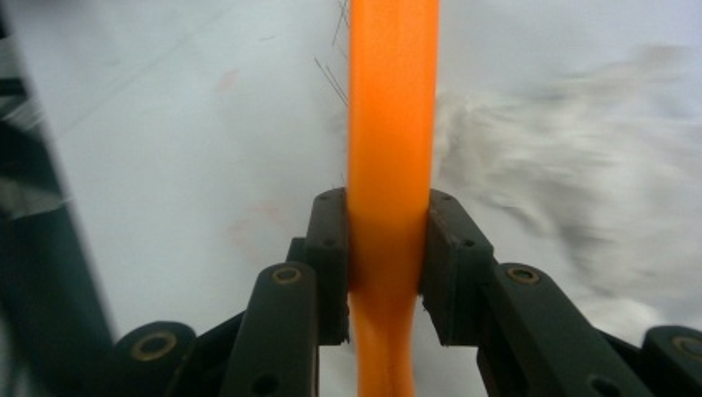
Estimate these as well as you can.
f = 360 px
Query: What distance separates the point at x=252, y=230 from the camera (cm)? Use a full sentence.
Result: The range from the camera to the point at x=252, y=230 is 17.7 cm.
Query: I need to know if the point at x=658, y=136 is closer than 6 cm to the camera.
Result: Nope
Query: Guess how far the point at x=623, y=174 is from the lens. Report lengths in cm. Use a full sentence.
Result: The point at x=623, y=174 appears at a camera distance of 14.3 cm.
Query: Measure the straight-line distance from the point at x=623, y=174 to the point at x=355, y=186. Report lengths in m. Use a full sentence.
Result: The point at x=623, y=174 and the point at x=355, y=186 are 0.120 m apart.
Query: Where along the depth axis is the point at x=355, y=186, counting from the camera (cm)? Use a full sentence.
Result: The estimated depth of the point at x=355, y=186 from the camera is 9.0 cm.
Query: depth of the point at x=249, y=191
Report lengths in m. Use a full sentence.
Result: Along the camera's viewing axis, the point at x=249, y=191 is 0.181 m out.
